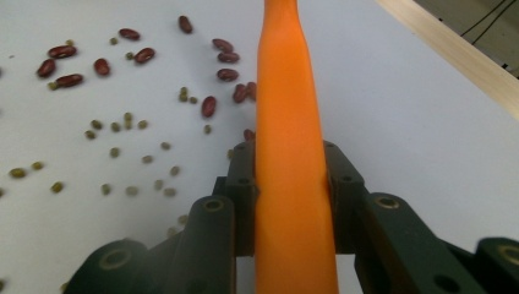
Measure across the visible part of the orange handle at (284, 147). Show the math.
Real size ≈ 2.1 cm
Opposite edges: (255, 148), (321, 146)
Size in the image = √((321 − 255)² + (148 − 146)²) = 66 px
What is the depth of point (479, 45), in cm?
106.5
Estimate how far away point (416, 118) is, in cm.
19.8
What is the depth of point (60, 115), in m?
0.151
